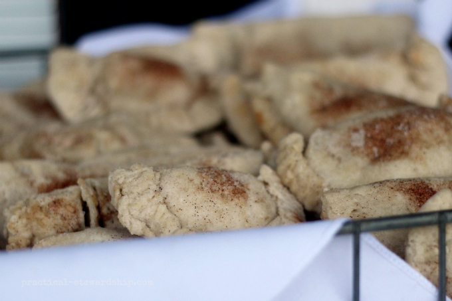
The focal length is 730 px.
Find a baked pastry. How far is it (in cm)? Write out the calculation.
Location: (199, 199)
Endpoints: (112, 198), (301, 207)
Size in pixels = √((301 − 112)² + (207 − 198)²) = 189 px
Actual size ≈ 10.5 cm
Depth = focal length × actual size ÷ size in pixels = 730 × 10.5 ÷ 189 = 40.6 cm
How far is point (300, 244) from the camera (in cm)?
35.7
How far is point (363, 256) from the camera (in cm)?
37.4
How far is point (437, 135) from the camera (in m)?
0.449
